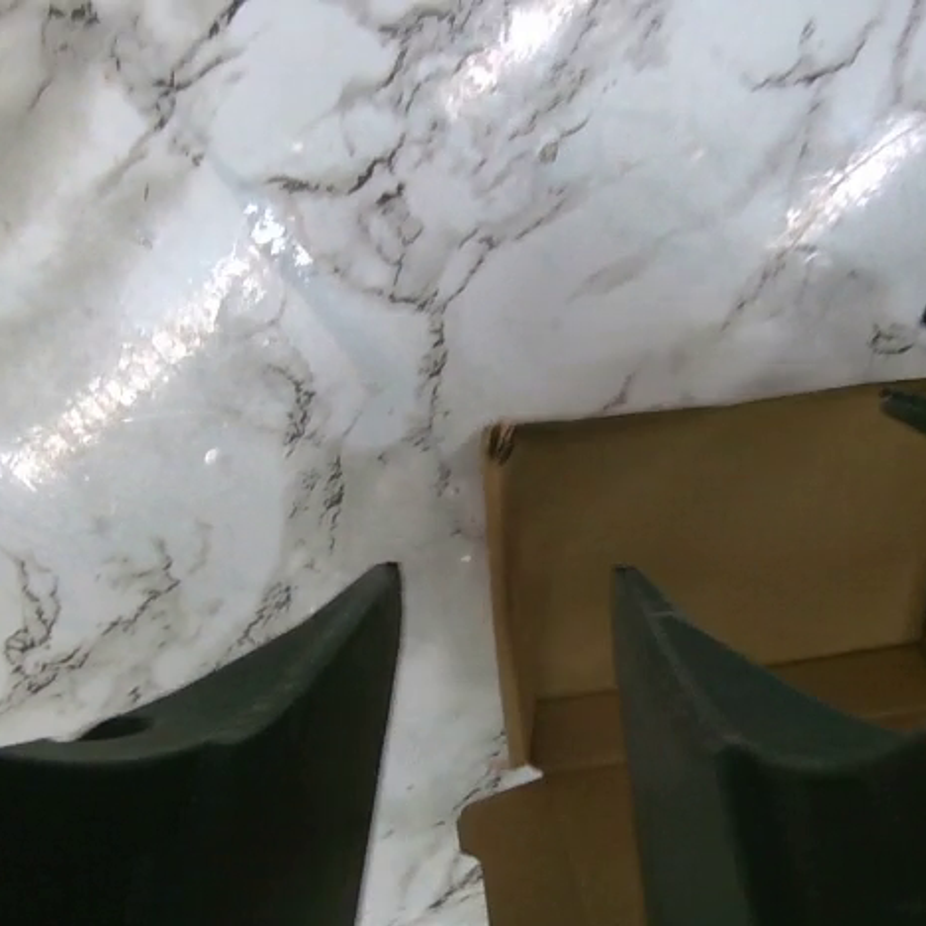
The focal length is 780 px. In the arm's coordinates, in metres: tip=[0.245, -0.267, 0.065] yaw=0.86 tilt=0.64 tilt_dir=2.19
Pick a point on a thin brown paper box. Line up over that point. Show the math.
Thin brown paper box: at (816, 533)
Spot straight below the gripper: (478, 509)
Error right in the picture ≈ 0.092 m
Error up in the picture ≈ -0.010 m
Picture right, in the arm's axes = (cos(yaw), sin(yaw)) = (cos(0.86), sin(0.86)) = (0.652, 0.758)
Picture up, in the arm's axes = (-sin(yaw), cos(yaw)) = (-0.758, 0.652)
Move = error right · picture right + error up · picture up = 0.092 · (0.652, 0.758) + (-0.010) · (-0.758, 0.652) = (0.068, 0.063) m
Target = tip + move = (0.245, -0.267) + (0.068, 0.063) = (0.313, -0.204) m
Distance to move = √(0.068² + 0.063²) = 0.093 m
Already lined up (within 0.02 m)? 0.093 ≥ 0.02, so no
